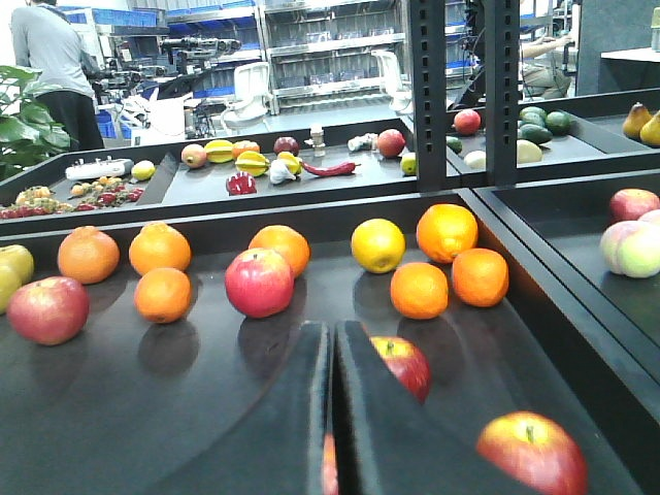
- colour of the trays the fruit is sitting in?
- Black
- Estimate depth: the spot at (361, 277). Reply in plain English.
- The depth is 31.7 inches.
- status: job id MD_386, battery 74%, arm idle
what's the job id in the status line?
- MD_386
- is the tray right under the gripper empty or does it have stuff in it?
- It has several pieces of fruit in it, with plenty of bare space left.
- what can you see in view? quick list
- Assorted fruit in black trays, a dark two-fingered gripper, metal shelving, white chairs, a leafy plant and people in the background.
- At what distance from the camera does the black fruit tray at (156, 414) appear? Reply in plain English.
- I'd estimate 21.8 inches.
